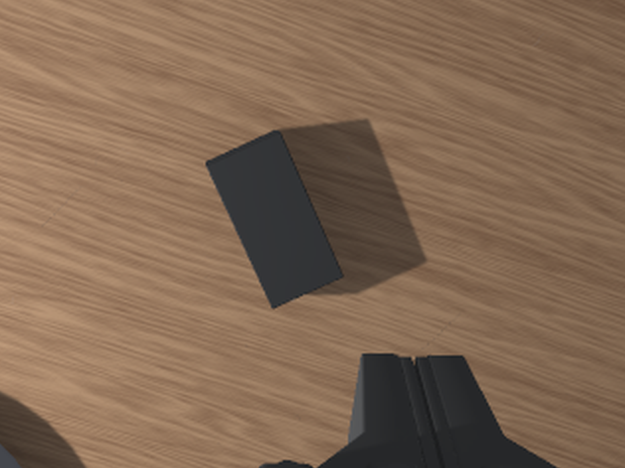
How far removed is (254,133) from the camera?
1.397ft

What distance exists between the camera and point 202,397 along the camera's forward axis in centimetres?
44.6

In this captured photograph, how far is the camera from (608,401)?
484 mm

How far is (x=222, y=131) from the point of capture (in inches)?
16.66

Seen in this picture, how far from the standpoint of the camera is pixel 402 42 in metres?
0.430

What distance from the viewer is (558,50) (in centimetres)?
44.4

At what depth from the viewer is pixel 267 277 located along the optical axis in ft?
1.334

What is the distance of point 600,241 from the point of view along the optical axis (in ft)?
1.529

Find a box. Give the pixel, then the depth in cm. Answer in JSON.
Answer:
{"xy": [273, 218], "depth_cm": 40.2}
